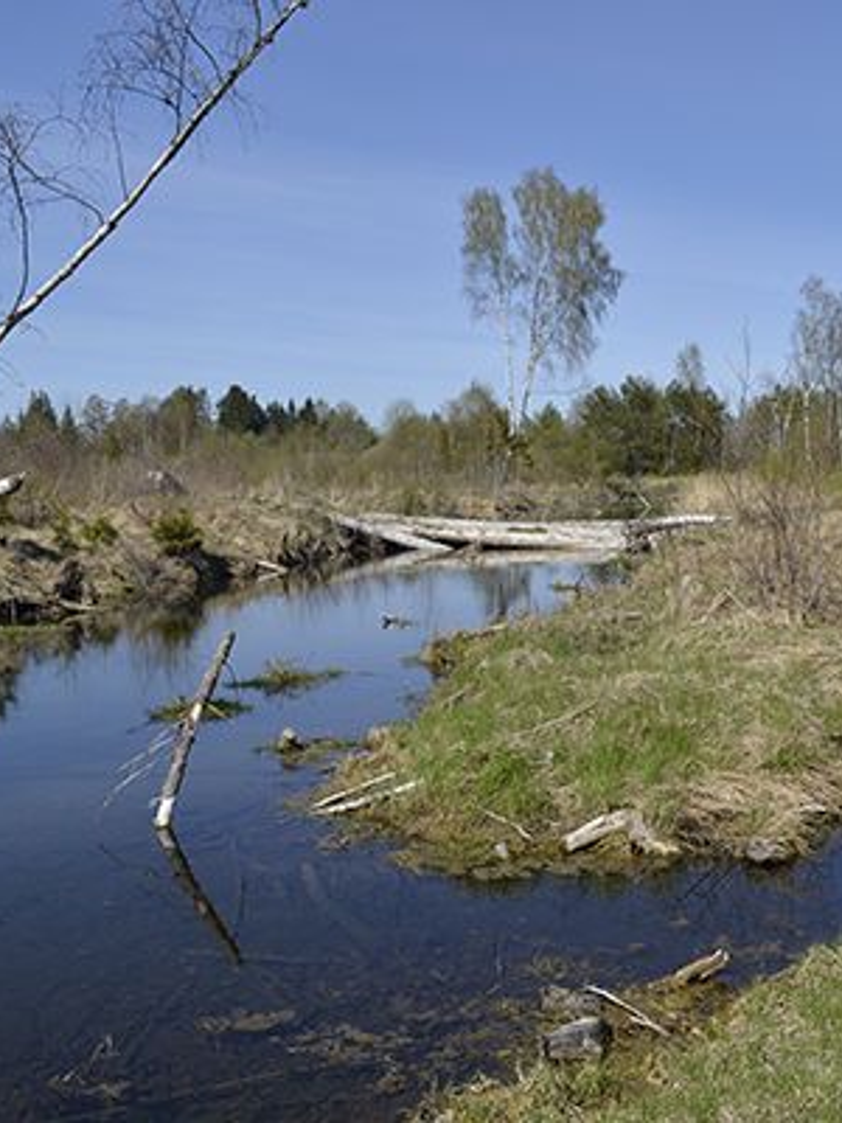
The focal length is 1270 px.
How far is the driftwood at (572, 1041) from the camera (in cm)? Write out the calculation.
Endpoints: (542, 1043), (612, 1035)
Physical size: about 32.8 cm
Size in the image = sqrt((612 - 542)^2 + (1043 - 1035)^2) = 70 px
Depth = focal length * physical size / size in the image = 1270 * 32.8 / 70 = 595.1 cm
